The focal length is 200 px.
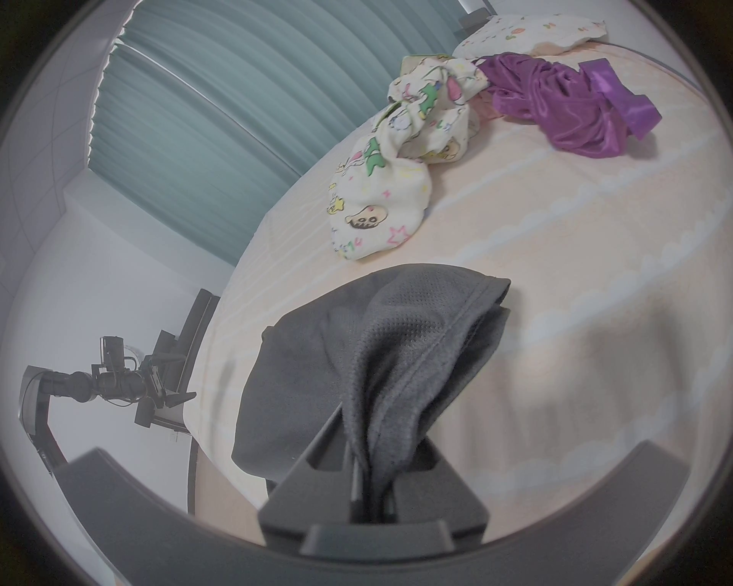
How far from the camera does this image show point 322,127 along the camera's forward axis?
3.762ft

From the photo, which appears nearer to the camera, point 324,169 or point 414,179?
point 414,179

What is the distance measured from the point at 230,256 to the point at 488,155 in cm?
275.3

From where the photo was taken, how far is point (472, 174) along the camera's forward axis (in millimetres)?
183

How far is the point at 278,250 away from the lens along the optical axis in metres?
0.53

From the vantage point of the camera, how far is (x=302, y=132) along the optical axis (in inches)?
45.61

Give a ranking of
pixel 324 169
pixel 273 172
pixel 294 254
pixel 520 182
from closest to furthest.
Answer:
pixel 520 182, pixel 294 254, pixel 324 169, pixel 273 172

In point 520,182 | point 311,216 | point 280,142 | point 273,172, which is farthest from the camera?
point 273,172

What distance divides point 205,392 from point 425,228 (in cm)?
69.7

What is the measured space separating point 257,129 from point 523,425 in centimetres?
187.3

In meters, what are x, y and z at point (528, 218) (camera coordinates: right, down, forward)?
(0.128, -0.060, 0.124)

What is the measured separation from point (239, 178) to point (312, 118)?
828 millimetres

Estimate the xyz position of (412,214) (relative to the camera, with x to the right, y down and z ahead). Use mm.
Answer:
(47, -81, 191)

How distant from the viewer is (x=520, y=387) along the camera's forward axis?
0.281 feet

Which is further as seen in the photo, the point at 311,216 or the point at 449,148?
the point at 311,216

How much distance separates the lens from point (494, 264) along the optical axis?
0.13m

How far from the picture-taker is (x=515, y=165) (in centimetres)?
14.9

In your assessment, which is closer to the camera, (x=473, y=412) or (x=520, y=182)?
(x=473, y=412)

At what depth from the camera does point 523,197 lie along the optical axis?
0.13 metres

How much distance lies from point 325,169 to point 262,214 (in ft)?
4.45

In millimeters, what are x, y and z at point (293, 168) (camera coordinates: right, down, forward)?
(-590, -1017, 1388)

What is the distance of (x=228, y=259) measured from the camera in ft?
7.29

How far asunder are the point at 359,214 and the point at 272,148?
63.25 inches
